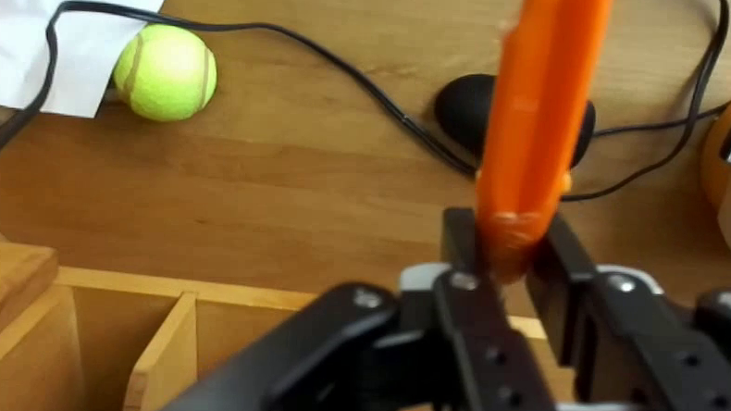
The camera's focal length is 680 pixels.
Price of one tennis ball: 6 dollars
Query: Taking the point at 552,51 as the closer one, how much farther is the point at 295,170?
Result: 381 mm.
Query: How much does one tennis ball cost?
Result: One tennis ball costs 6 dollars.
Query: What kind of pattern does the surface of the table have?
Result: Wood grain
Query: Is the point at 664,271 farther from the camera than the point at 361,325, or is it the other way around?
Result: The point at 664,271.
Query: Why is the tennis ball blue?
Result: It isn't blue; it's yellow-green.
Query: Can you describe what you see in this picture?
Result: My gripper is holding an orange object above a wooden table with a tennis ball, a black mouse, some black cables, white paper and a wooden box with compartments.
